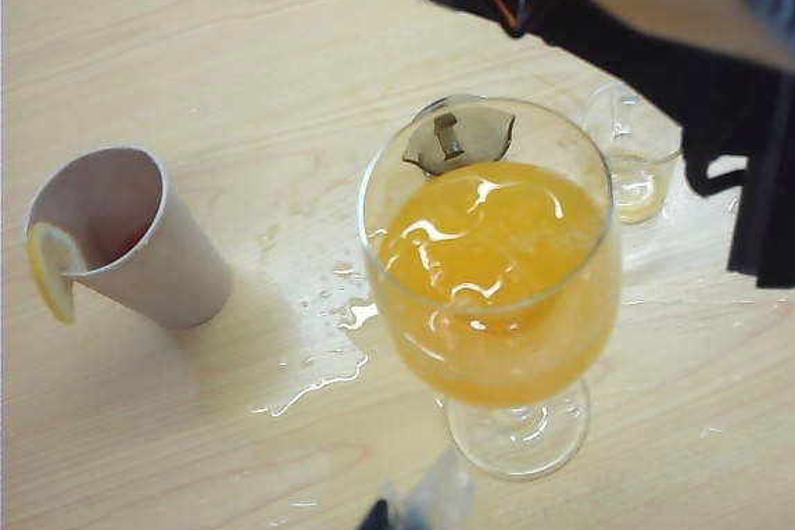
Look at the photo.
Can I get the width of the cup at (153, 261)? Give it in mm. 59
